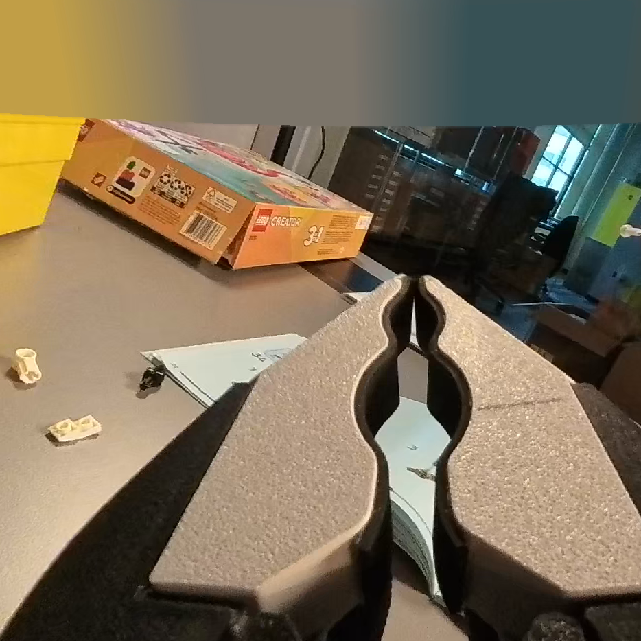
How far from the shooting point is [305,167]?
149.83 inches

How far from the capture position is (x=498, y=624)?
0.069m

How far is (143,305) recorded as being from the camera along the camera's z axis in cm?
36.9

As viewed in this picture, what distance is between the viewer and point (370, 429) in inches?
3.98

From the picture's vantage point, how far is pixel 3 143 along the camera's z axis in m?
0.334

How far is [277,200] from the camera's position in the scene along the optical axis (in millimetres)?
498

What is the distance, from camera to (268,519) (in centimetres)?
7.5

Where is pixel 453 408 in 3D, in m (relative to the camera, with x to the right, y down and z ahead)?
(0.025, 0.016, 0.097)

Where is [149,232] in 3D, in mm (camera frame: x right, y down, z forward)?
(-136, -72, 499)

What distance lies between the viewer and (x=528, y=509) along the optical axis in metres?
0.069

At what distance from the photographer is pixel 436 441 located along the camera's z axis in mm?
289
